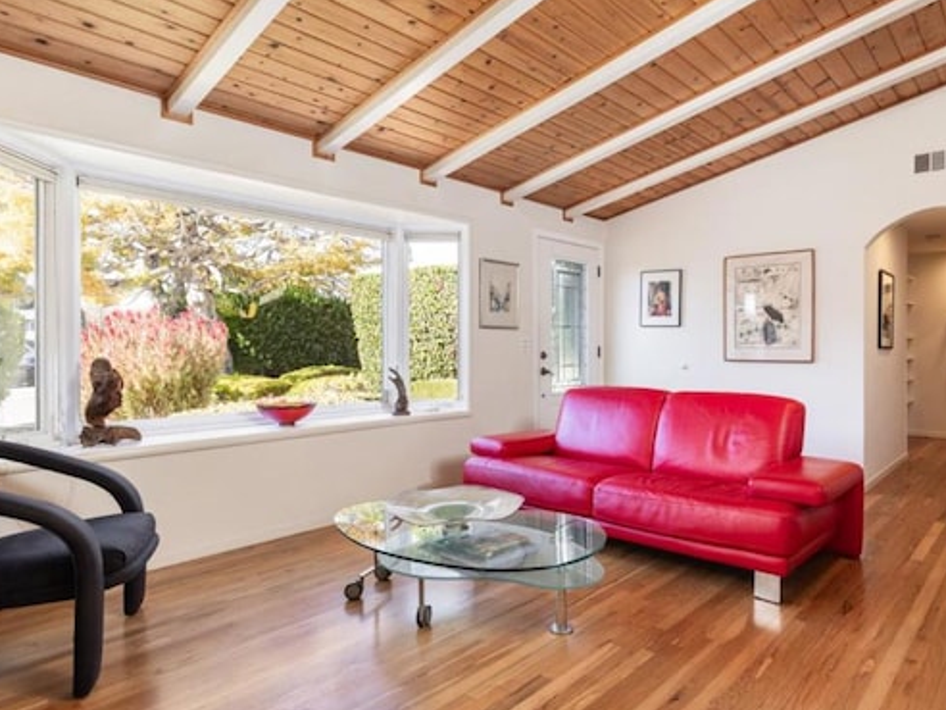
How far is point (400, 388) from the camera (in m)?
4.539
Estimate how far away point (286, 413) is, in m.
3.871
